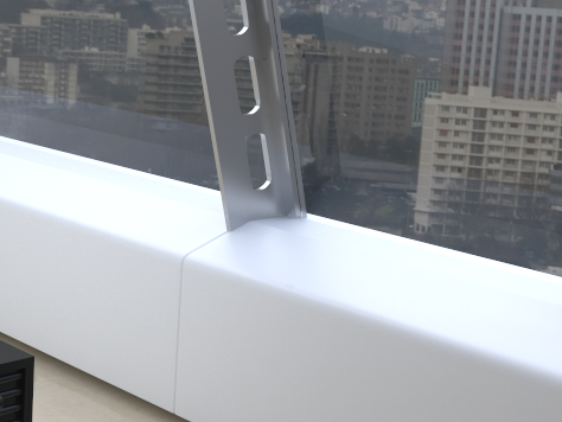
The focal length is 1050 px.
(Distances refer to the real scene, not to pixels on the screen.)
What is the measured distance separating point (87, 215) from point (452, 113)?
5.32ft

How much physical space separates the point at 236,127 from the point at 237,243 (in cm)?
42

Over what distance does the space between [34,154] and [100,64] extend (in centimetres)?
74

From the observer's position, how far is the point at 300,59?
372 cm

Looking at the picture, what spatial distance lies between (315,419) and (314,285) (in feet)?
1.37

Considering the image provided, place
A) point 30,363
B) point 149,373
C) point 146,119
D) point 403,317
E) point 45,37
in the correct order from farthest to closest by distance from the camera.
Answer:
point 45,37 → point 146,119 → point 149,373 → point 403,317 → point 30,363

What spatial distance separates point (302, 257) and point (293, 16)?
0.85 m

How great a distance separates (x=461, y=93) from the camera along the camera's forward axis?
326cm

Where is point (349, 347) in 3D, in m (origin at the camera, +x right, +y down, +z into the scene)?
(0.21, 0.42, 3.22)

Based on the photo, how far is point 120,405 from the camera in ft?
13.3

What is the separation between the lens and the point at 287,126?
12.8ft

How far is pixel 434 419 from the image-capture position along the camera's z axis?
119 inches

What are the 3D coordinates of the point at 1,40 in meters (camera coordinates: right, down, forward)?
(-1.34, -0.82, 5.12)

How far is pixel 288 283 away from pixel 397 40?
2.83 ft

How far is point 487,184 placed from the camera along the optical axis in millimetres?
3327

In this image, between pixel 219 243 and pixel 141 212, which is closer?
pixel 219 243

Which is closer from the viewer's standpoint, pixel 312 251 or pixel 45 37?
pixel 312 251

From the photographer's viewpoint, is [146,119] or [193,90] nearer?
[193,90]

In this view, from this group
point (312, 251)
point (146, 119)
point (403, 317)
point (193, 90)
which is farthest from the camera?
point (146, 119)

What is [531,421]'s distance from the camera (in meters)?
2.79

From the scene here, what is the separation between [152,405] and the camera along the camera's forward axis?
405 centimetres

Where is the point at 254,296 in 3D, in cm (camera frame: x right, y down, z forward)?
(-9, 28, 350)

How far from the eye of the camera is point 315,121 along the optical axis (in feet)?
12.4
